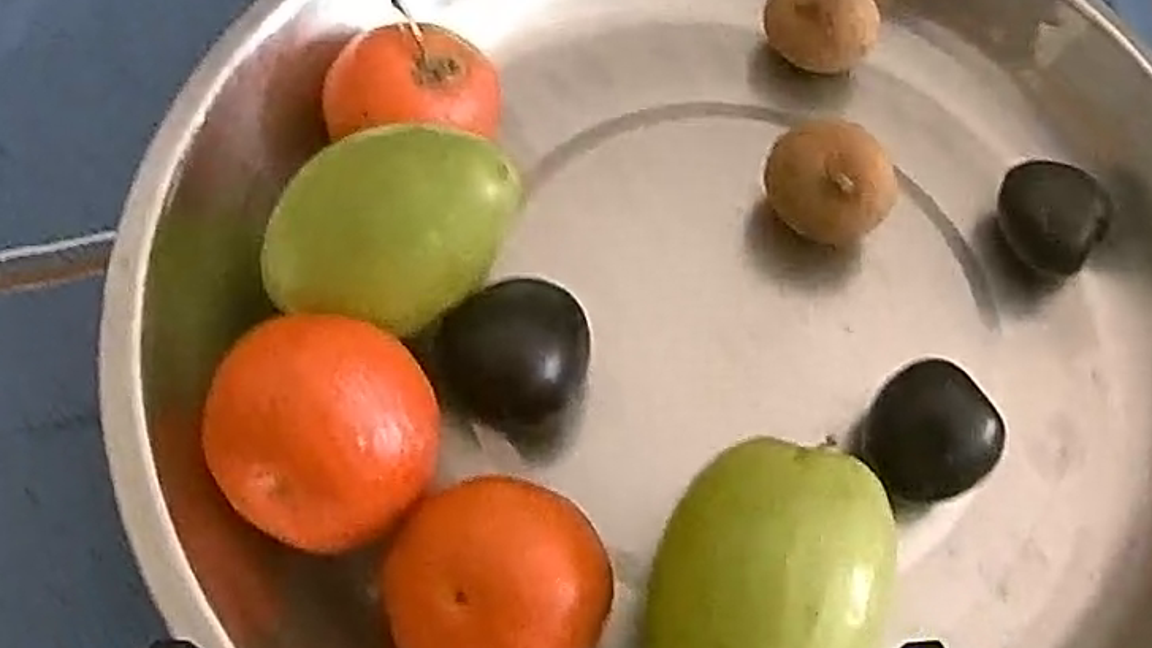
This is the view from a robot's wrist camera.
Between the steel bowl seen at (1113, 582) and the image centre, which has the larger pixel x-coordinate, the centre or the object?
the object
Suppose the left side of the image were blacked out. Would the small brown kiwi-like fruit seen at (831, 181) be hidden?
no
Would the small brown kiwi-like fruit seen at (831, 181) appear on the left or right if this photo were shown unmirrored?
right
